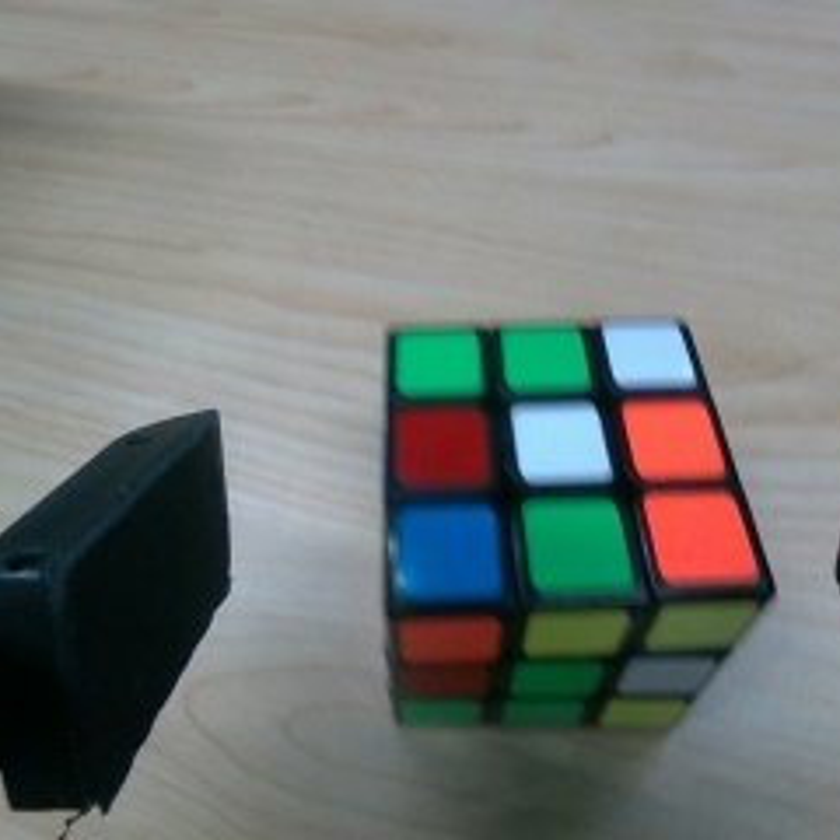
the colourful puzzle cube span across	54mm
